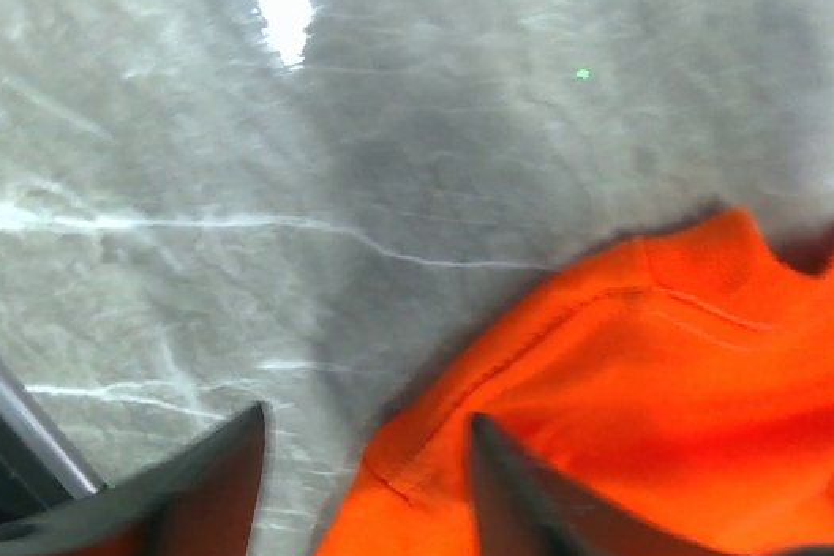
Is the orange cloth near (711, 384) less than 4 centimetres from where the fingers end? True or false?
False.
